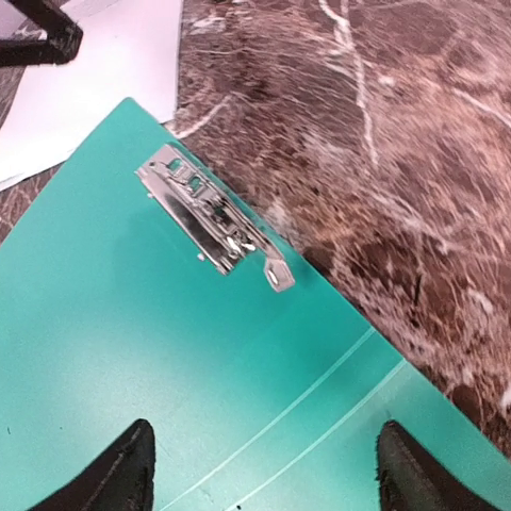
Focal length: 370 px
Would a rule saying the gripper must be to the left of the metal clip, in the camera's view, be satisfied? No.
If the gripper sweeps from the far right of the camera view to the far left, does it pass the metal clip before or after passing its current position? After.
